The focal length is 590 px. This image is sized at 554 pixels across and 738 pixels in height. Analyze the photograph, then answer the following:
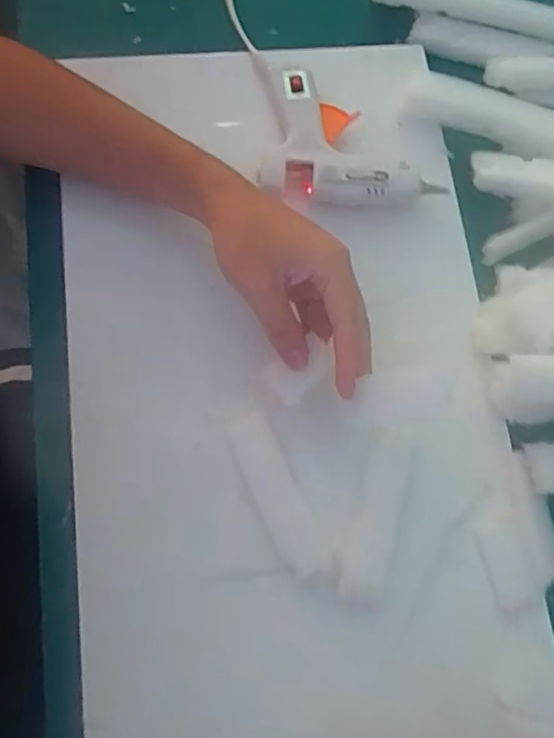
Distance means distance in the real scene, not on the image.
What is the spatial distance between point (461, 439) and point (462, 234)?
0.15m

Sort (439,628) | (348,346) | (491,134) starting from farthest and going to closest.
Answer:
(491,134), (439,628), (348,346)

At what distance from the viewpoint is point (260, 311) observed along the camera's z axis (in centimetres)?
36.2

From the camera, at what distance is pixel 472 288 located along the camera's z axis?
435 mm

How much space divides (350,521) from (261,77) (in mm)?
336

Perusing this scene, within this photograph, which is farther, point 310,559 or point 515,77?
point 515,77

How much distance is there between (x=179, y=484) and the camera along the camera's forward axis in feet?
1.30

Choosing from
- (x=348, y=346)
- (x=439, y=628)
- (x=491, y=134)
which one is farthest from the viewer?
(x=491, y=134)

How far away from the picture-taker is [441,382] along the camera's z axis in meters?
0.42

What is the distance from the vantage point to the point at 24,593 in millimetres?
506

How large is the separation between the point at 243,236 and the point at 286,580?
22.0 cm

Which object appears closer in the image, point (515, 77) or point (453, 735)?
point (453, 735)

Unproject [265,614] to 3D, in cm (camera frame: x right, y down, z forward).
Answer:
(-0.7, 15.5, 40.1)

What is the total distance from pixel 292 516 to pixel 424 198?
0.25m

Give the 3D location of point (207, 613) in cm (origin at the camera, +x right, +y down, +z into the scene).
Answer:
(-4.4, 15.3, 39.9)

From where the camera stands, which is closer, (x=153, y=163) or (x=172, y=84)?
(x=153, y=163)

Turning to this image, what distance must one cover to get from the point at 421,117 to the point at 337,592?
352 mm

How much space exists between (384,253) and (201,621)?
0.28m

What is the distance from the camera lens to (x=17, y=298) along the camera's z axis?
3.934 feet

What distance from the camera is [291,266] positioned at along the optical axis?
34.5 cm

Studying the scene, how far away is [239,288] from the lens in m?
0.36

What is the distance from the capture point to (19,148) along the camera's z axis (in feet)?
1.30

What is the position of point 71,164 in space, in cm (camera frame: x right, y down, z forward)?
(-14.0, -14.0, 39.1)
